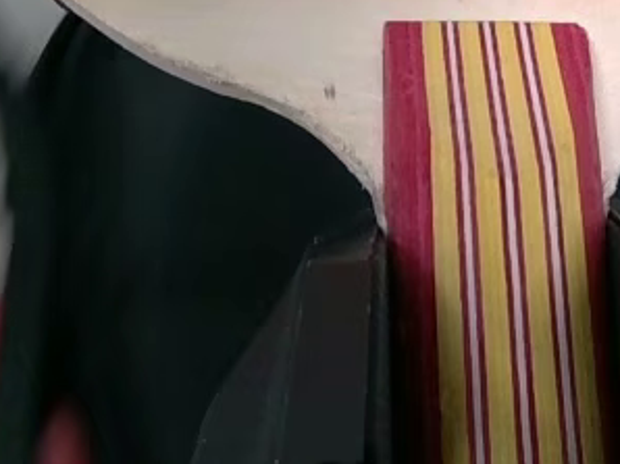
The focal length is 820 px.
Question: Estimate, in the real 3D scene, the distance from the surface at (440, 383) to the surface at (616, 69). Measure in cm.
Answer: 4.5 cm.

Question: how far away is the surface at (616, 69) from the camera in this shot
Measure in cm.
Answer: 9.4 cm.

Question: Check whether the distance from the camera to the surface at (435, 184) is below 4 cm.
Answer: No.

